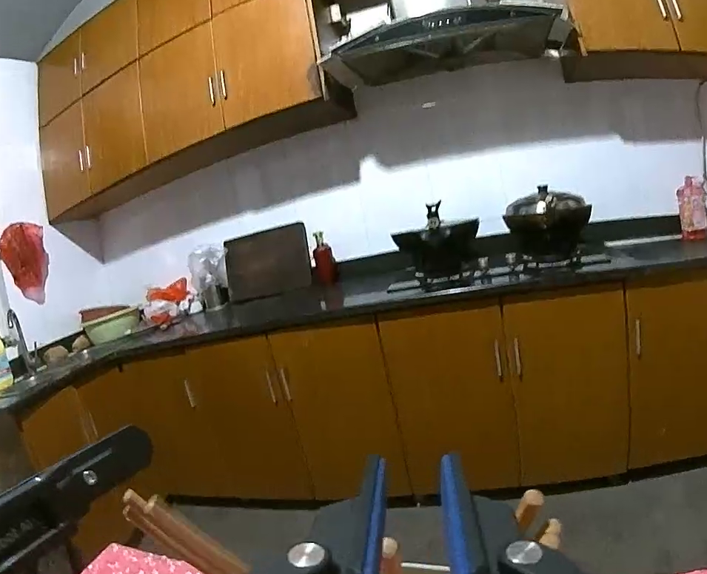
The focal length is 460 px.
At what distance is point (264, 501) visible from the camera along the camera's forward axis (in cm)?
173.5

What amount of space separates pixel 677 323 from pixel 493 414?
25.85 inches

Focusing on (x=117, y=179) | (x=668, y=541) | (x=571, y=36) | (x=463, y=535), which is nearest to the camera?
(x=463, y=535)

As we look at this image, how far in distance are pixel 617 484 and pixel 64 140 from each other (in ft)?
9.485

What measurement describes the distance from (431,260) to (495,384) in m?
0.473

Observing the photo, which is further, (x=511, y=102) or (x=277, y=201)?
(x=277, y=201)

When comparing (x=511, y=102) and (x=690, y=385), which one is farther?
(x=511, y=102)

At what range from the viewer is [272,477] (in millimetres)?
1621

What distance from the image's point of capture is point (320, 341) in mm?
1447

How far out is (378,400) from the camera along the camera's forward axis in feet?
4.701

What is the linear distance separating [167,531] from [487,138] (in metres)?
1.819

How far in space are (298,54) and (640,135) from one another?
1373mm

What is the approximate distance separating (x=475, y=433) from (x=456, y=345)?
30.3cm

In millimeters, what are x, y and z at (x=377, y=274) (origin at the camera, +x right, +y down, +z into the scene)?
(98, -54, 1897)

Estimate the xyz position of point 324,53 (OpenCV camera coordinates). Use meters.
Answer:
(-0.131, -0.879, 1.550)

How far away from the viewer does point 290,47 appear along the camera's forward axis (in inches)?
59.90

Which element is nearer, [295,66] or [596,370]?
[596,370]

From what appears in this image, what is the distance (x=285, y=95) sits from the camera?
1.559 meters

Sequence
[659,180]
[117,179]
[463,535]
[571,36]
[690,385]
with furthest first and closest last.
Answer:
[117,179] > [659,180] > [571,36] > [690,385] > [463,535]

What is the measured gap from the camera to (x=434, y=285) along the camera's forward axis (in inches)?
55.33

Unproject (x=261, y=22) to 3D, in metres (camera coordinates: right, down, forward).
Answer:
(-0.382, -1.035, 1.534)

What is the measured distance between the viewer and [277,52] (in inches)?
60.64

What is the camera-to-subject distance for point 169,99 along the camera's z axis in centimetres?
169.8
